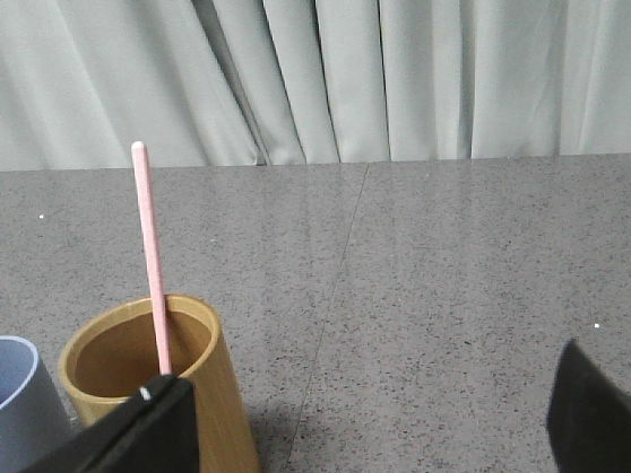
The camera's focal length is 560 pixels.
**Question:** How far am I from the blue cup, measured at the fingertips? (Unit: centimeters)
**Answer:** approx 28 centimetres

